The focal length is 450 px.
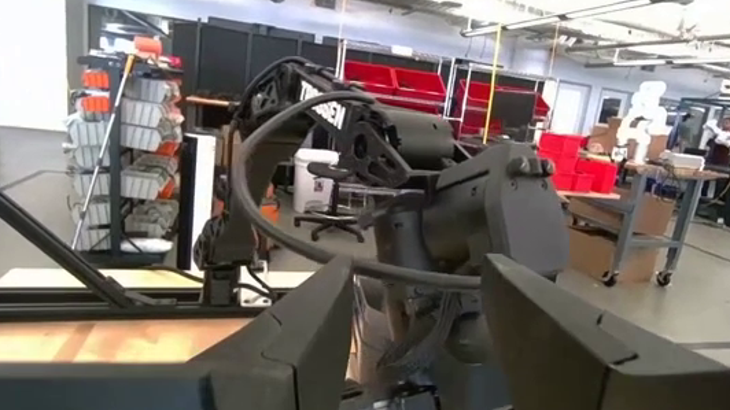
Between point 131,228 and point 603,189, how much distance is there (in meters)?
2.847

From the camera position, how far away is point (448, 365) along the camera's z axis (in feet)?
0.913

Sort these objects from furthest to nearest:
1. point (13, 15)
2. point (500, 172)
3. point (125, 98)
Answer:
point (13, 15), point (125, 98), point (500, 172)

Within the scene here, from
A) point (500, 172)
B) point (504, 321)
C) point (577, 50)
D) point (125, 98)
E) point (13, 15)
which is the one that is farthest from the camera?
point (577, 50)

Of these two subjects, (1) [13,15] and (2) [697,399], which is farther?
(1) [13,15]

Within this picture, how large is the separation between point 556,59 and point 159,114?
14.474 ft

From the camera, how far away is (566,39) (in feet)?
16.308

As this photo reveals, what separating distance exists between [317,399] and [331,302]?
0.016 m

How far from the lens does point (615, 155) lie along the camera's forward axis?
293.0cm

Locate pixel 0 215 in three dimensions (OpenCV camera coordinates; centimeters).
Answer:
(-46.6, 1.4, 56.8)

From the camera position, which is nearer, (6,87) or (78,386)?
(78,386)

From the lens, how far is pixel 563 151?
8.729 feet

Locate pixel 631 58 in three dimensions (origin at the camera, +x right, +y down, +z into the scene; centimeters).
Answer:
(313.6, -172.5, 504.7)

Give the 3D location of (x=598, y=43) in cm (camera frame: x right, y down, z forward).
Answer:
(271.3, -187.7, 499.0)

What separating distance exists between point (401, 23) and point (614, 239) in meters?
3.112

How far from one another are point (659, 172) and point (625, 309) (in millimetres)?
958

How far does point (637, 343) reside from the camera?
0.062 meters

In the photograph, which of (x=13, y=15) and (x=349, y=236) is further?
(x=13, y=15)

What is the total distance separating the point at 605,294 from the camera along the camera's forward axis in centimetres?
298.1

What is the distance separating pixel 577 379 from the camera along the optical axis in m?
0.065

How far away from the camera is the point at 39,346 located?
56.7 cm

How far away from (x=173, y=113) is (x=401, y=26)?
124.35 inches

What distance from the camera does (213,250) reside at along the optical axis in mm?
671
